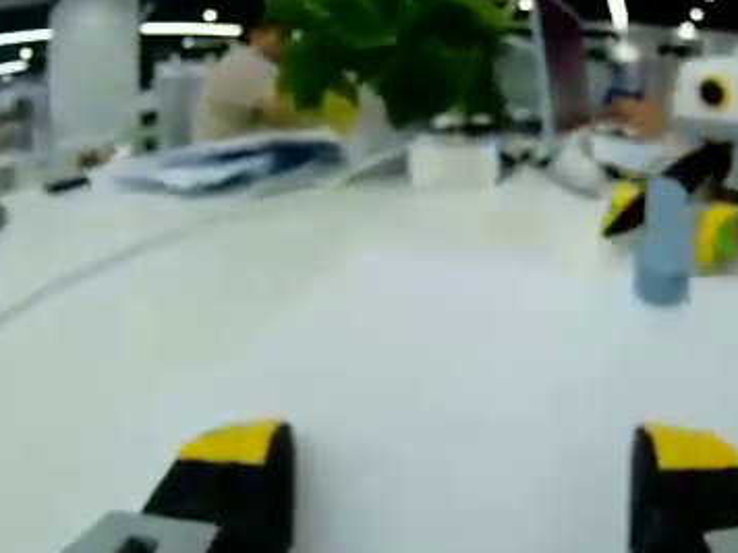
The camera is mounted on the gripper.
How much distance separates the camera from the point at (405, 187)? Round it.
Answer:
Maybe 0.47 meters.
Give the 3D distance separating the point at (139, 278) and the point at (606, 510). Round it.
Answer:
Approximately 0.28 meters.
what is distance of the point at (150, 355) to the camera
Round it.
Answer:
0.18 meters or so.
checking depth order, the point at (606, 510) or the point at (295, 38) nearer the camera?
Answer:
I'd say the point at (606, 510).
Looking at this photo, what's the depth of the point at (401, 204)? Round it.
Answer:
0.40 meters from the camera.
